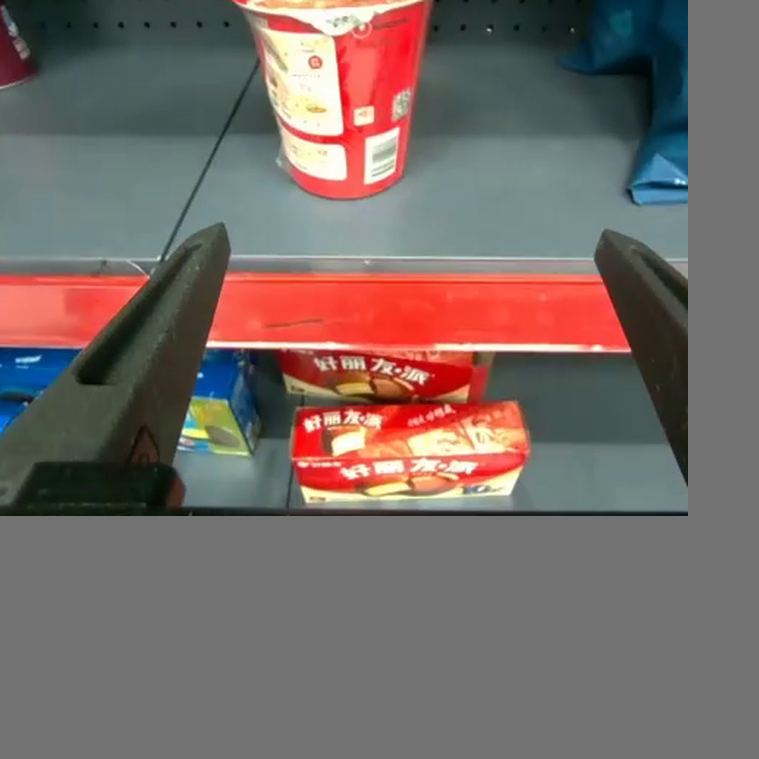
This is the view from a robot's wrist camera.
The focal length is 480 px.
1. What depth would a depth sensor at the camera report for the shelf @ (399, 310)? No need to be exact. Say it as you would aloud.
Twenty-five centimetres.
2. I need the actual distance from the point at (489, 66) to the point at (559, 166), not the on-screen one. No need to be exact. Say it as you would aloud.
Sixteen centimetres.
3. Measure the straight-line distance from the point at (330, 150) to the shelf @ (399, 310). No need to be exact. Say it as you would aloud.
Nine centimetres.
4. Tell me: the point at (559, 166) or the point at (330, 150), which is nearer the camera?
The point at (330, 150).
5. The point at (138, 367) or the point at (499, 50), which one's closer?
The point at (138, 367).
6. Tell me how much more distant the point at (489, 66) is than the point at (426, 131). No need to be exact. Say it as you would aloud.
Eight centimetres.
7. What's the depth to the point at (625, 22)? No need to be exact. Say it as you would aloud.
Thirty-three centimetres.
